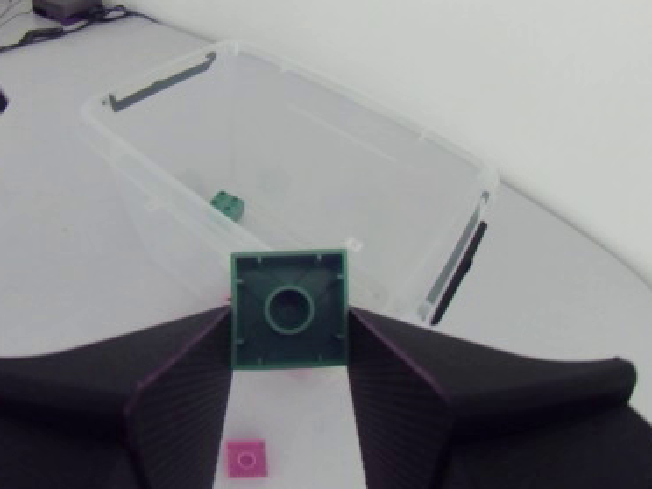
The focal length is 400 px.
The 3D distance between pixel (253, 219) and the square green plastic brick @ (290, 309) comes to thirteen inches.
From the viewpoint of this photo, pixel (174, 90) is thirteen inches away.
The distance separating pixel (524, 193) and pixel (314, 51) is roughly sixteen inches.
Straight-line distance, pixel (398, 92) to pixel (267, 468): twenty-one inches.
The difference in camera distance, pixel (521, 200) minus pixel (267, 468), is twelve inches.
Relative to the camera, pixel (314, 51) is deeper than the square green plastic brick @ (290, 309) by twenty inches.
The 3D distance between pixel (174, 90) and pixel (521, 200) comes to twenty inches.
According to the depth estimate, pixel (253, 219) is seventeen inches from the camera.
